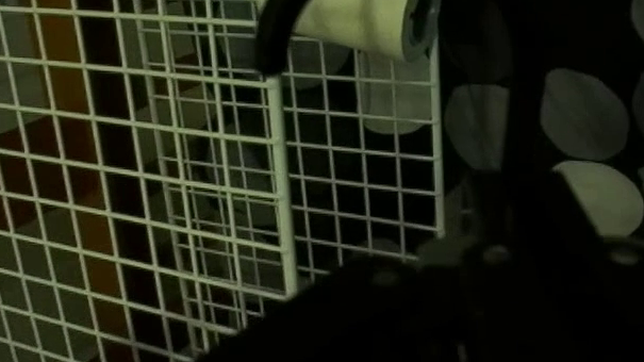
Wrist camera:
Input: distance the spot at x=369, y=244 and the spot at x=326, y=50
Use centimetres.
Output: Somewhere around 19.2 centimetres.
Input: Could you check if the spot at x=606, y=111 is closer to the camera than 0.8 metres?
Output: Yes.
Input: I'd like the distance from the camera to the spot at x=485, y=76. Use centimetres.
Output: It's roughly 65.7 centimetres from the lens.
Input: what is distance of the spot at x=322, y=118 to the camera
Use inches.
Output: I'd estimate 29.2 inches.
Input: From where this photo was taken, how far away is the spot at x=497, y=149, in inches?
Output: It's 26.6 inches away.
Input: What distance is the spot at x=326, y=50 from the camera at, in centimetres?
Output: Estimated at 70.1 centimetres.
